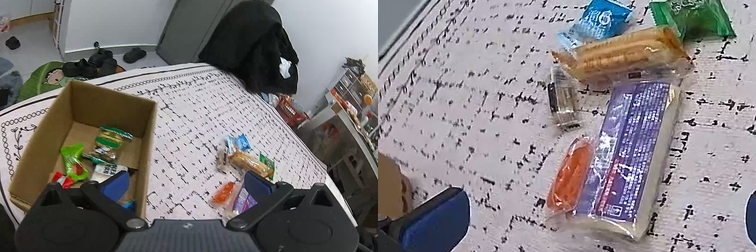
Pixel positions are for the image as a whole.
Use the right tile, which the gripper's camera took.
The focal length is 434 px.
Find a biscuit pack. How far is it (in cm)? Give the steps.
Location: (623, 54)
Edge pixels: (564, 71), (684, 45)
Size in the image = √((684 - 564)² + (71 - 45)²) = 123 px
Actual size ≈ 9.1 cm
Distance = focal length × actual size / size in the image = 434 × 9.1 / 123 = 32.1 cm
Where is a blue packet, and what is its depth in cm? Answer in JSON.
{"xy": [601, 19], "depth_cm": 36.5}
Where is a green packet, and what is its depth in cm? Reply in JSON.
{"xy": [691, 15], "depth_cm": 31.5}
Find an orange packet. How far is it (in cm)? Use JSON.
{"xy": [571, 176], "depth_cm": 27.0}
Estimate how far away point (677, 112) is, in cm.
28.1
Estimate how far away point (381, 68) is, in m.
0.505
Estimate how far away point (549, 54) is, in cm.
39.8
